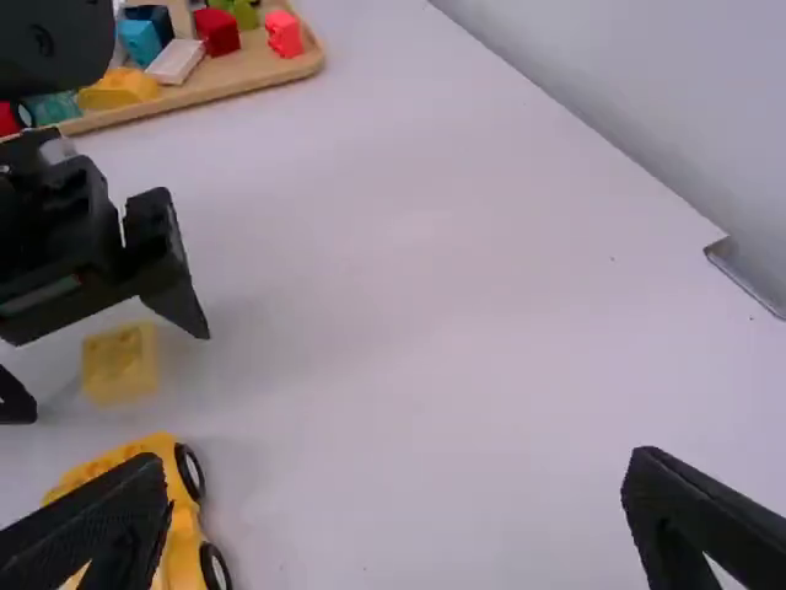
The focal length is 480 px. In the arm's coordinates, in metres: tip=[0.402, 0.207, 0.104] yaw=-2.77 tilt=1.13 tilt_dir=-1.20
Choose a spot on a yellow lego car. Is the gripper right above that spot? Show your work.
Yellow lego car: at (192, 564)
Spot straight below the gripper: (400, 589)
Error right in the image ~ -0.080 m
Error up in the image ~ 0.003 m
Image right, in the arm's axes = (cos(yaw), sin(yaw)) = (cos(-2.77), sin(-2.77)) = (-0.932, -0.363)
Image up, in the arm's axes = (-sin(yaw), cos(yaw)) = (0.363, -0.932)
Move = error right * image right + error up * image up = -0.080 * (-0.932, -0.363) + 0.003 * (0.363, -0.932) = (0.076, 0.026) m
Target = tip + move = (0.402, 0.207) + (0.076, 0.026) = (0.478, 0.233) m
Length of the move = sqrt(0.076**2 + 0.026**2) = 0.080 m
Lined up (within 0.02 m)? 0.080 >= 0.02, so no
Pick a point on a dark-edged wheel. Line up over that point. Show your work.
Dark-edged wheel: at (189, 467)
Spot straight below the gripper: (400, 589)
Error right in the image ~ -0.096 m
Error up in the image ~ 0.045 m
Image right, in the arm's axes = (cos(yaw), sin(yaw)) = (cos(-2.77), sin(-2.77)) = (-0.932, -0.363)
Image up, in the arm's axes = (-sin(yaw), cos(yaw)) = (0.363, -0.932)
Move = error right * image right + error up * image up = -0.096 * (-0.932, -0.363) + 0.045 * (0.363, -0.932) = (0.106, -0.007) m
Target = tip + move = (0.402, 0.207) + (0.106, -0.007) = (0.508, 0.200) m
Length of the move = sqrt(0.106**2 + (-0.007)**2) = 0.106 m
Lined up to begin with (within 0.02 m)? 0.106 >= 0.02, so no
